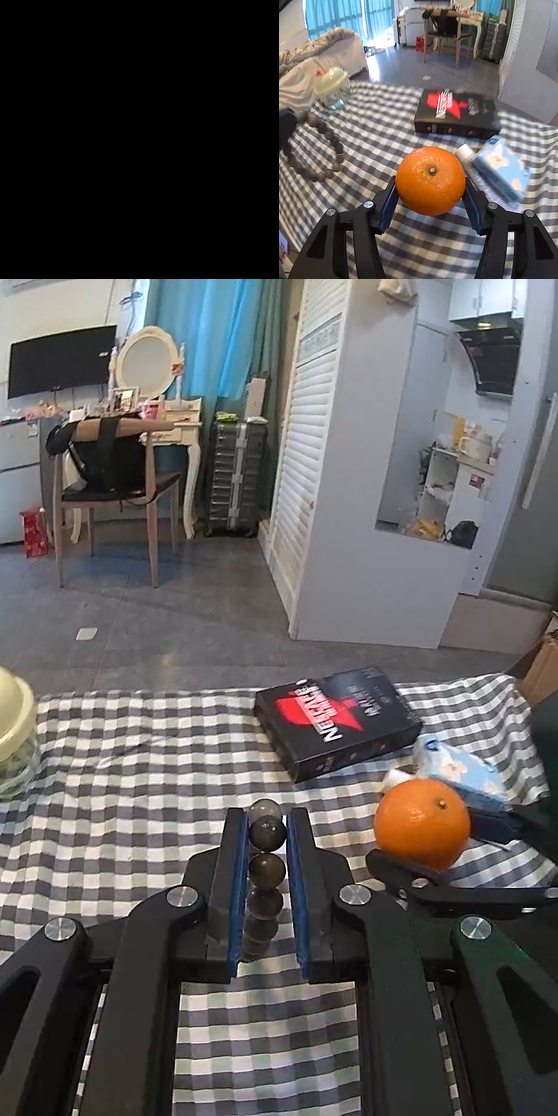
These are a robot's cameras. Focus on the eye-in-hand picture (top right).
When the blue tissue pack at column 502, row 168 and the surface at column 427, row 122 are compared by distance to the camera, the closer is the blue tissue pack at column 502, row 168.
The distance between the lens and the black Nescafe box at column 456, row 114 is 17.7 cm.
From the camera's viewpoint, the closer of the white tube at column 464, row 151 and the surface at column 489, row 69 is the white tube at column 464, row 151.
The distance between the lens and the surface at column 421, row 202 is 8.0 cm.
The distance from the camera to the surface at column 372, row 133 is 20.1 cm.
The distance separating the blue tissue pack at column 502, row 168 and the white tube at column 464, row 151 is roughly 5.0 cm.
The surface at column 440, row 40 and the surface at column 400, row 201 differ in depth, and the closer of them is the surface at column 400, row 201.
